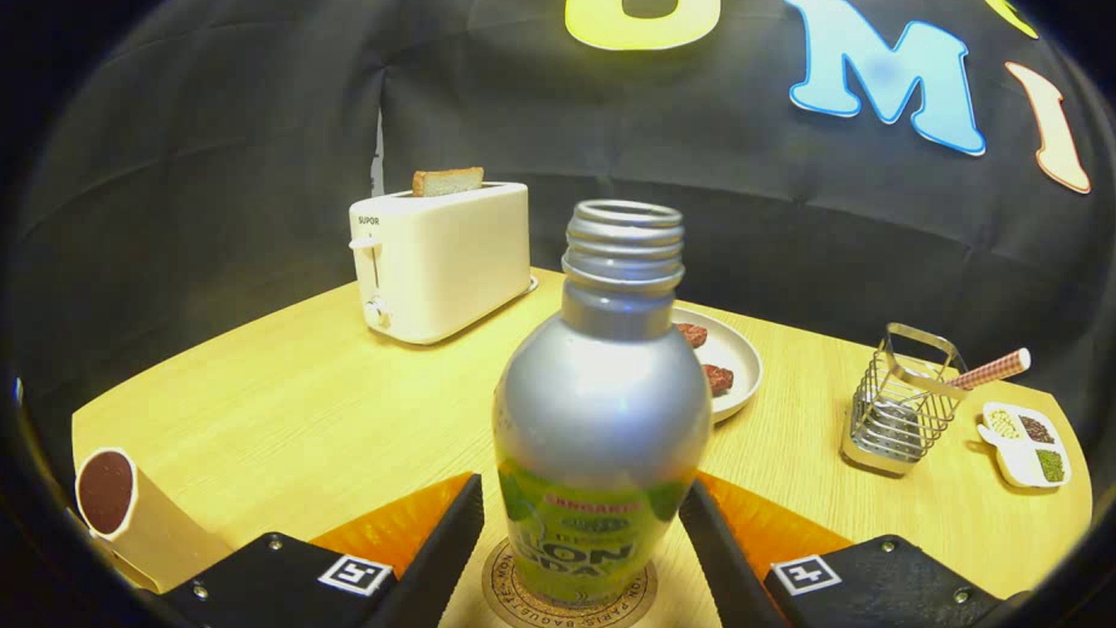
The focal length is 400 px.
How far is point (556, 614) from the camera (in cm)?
14.1
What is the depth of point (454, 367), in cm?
35.7
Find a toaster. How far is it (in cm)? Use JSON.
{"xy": [443, 246], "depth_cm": 37.5}
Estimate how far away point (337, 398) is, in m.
0.308
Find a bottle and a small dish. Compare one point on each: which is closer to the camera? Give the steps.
Bottle: pixel (604, 387), depth ≈ 8.7 cm
Small dish: pixel (728, 351), depth ≈ 35.3 cm
Compare the depths: 8.7 < 35.3
Closer to the camera: bottle
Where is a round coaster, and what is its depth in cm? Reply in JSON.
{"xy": [545, 621], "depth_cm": 13.7}
